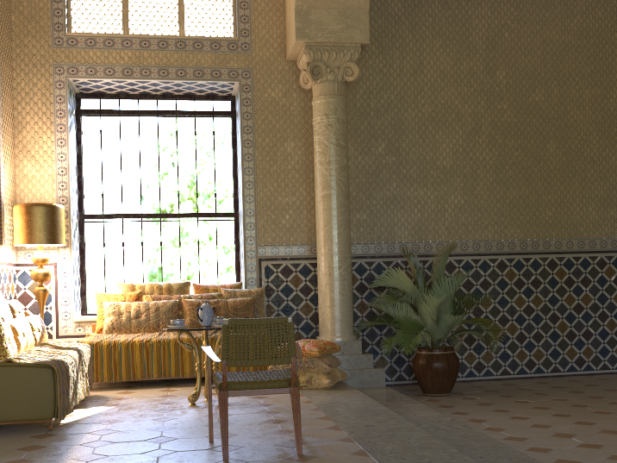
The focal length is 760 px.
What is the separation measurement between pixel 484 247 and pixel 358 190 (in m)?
2.53

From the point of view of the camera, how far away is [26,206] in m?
11.5

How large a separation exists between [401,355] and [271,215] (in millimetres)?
3372

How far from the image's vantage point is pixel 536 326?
45.3 ft

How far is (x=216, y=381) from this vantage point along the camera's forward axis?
6.88m

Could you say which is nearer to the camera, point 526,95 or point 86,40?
point 86,40

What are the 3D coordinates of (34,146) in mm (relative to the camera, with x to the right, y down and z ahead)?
(-4455, -1381, 12660)

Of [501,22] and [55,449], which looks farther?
[501,22]

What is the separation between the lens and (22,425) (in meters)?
8.48

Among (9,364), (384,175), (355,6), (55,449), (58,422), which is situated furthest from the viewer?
(384,175)

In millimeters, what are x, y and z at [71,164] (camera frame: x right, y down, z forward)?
(-3941, -1108, 12873)

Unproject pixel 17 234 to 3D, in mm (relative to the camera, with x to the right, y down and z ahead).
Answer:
(-4342, 45, 11529)

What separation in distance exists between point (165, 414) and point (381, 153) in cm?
655

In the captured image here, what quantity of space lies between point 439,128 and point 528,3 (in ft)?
9.56

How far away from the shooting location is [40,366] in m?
8.04

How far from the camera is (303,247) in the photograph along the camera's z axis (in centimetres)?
1324

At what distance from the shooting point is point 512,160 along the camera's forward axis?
14.0m

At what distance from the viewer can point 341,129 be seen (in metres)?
12.6

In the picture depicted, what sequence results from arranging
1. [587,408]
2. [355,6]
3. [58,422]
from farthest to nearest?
1. [355,6]
2. [587,408]
3. [58,422]

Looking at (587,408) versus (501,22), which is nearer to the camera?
(587,408)

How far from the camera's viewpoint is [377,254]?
44.1ft

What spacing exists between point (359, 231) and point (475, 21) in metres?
4.41

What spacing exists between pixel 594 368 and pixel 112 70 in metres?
10.1
